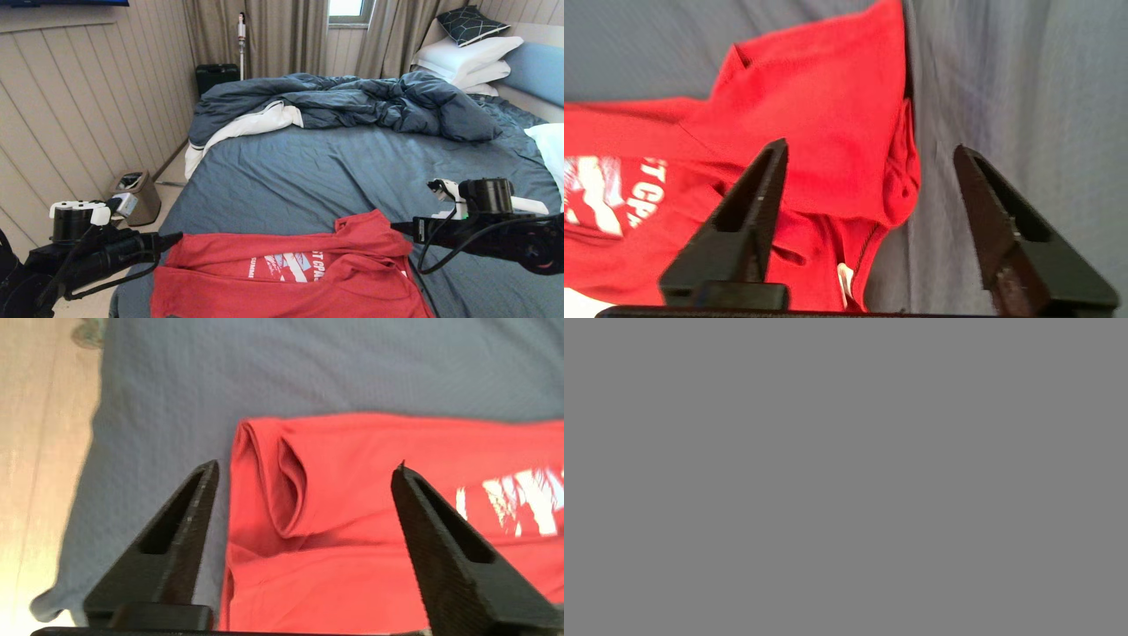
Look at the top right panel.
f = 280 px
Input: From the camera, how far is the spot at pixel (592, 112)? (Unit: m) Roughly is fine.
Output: Looks like 0.25 meters.
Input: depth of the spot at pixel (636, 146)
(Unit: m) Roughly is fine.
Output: That's 0.24 meters.
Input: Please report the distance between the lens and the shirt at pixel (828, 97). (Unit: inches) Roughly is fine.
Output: Looks like 7 inches.
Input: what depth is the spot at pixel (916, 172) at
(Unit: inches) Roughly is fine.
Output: That's 7 inches.
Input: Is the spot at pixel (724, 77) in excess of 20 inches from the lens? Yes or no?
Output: No
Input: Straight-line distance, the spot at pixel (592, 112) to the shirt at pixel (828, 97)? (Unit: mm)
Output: They're about 231 millimeters apart.
